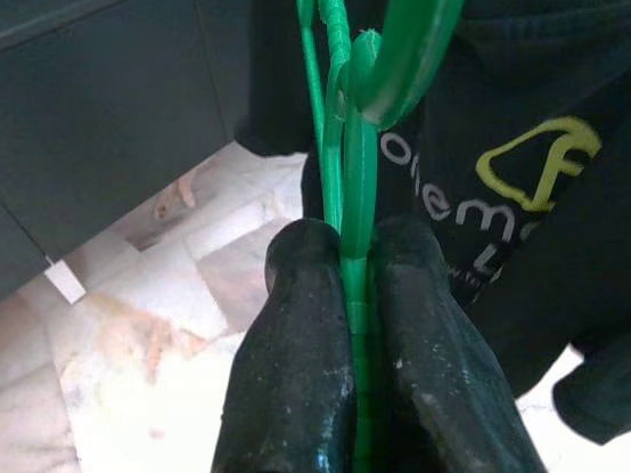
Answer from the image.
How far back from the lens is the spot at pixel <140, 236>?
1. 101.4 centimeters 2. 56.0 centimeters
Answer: 1
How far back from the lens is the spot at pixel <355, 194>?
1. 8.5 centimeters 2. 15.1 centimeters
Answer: 1
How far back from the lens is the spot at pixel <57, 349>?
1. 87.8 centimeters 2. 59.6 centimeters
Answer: 1
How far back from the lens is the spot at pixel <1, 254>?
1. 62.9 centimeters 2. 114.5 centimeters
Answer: 1
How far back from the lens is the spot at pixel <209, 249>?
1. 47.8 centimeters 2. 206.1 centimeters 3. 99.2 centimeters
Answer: 3
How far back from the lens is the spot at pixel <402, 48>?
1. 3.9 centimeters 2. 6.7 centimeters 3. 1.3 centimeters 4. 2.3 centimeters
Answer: 2
